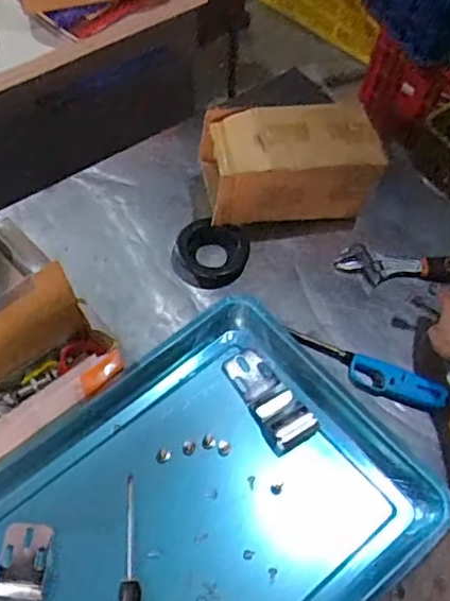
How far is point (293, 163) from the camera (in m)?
0.878
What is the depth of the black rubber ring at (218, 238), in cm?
94.9
